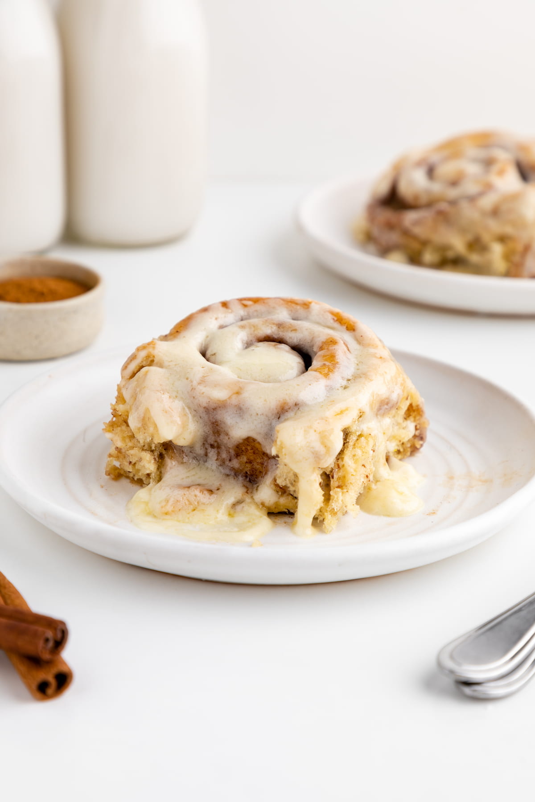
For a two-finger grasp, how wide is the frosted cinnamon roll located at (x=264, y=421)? 10.0 centimetres
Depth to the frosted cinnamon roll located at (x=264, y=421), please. 43.0 centimetres
